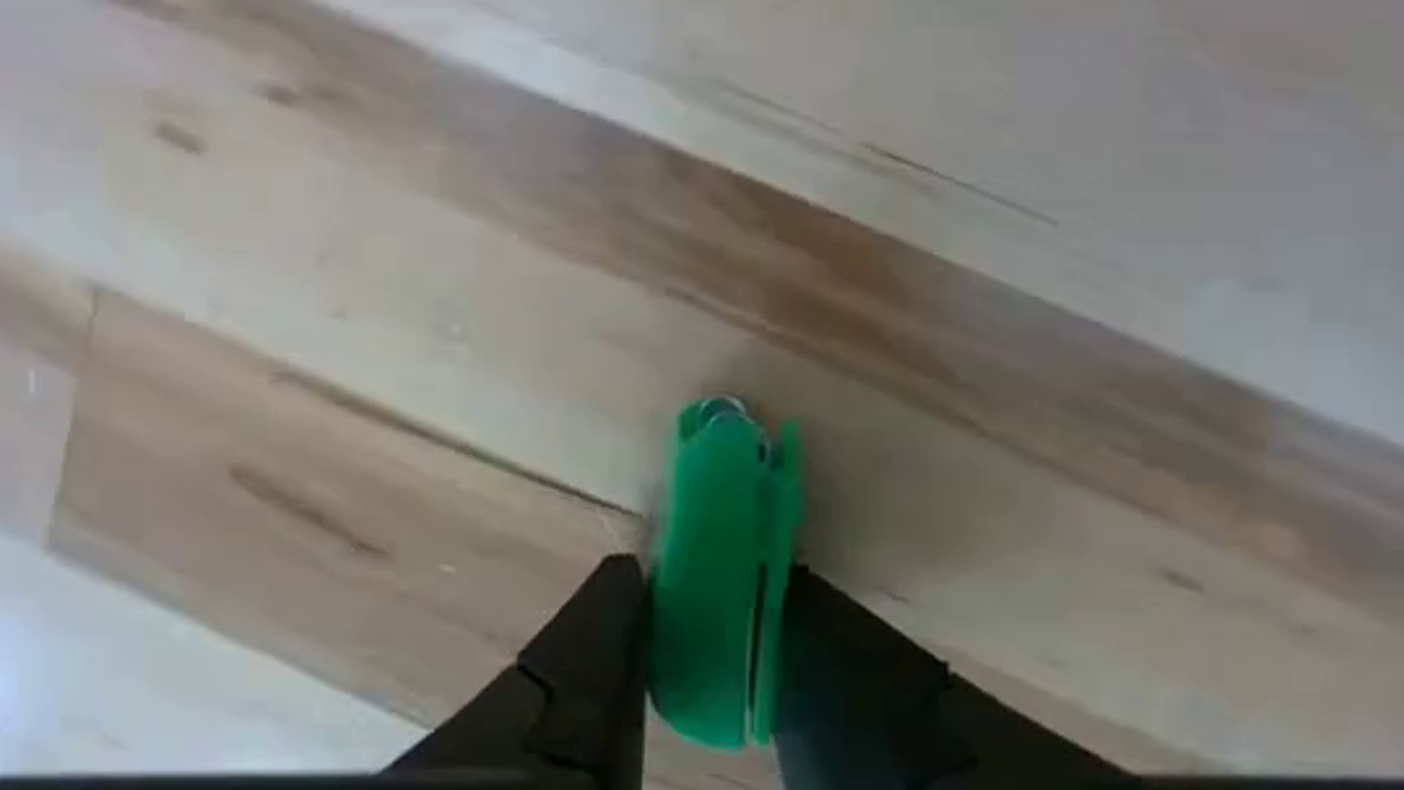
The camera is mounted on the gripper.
Could a parallel gripper set to 1 in close around the small green stapler remover? Answer yes or no.
Yes.
Give an estimate of the overall length of the small green stapler remover. Reply in plain English.
It measures roughly 1.4 in.
